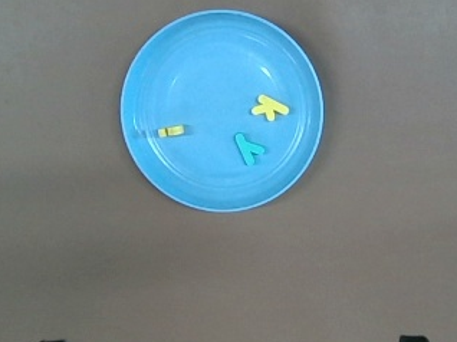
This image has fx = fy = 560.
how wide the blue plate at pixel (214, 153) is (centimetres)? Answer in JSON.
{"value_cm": 19.6}
